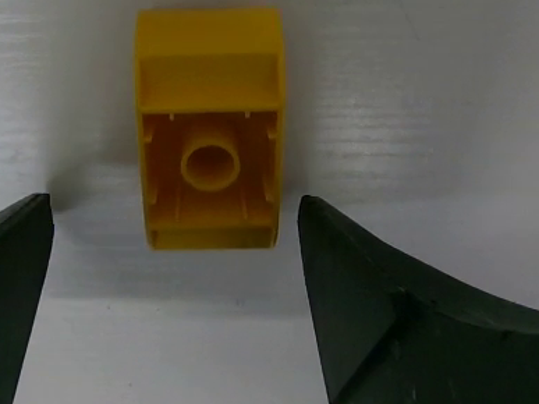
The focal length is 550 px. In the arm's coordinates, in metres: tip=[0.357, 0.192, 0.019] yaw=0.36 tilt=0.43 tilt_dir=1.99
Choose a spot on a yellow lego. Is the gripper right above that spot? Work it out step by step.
Yellow lego: at (208, 64)
Going straight down, the gripper lands at: (173, 208)
Error right in the image ~ 0.010 m
Error up in the image ~ 0.046 m
Image right, in the arm's axes = (cos(yaw), sin(yaw)) = (cos(0.36), sin(0.36)) = (0.936, 0.352)
Image up, in the arm's axes = (-sin(yaw), cos(yaw)) = (-0.352, 0.936)
Move = error right * image right + error up * image up = 0.010 * (0.936, 0.352) + 0.046 * (-0.352, 0.936) = (-0.007, 0.047) m
New position = tip + move = (0.357, 0.192) + (-0.007, 0.047) = (0.350, 0.239) m
Length of the move = sqrt((-0.007)**2 + 0.047**2) = 0.048 m
Lined up (within 0.02 m)? 0.048 >= 0.02, so no
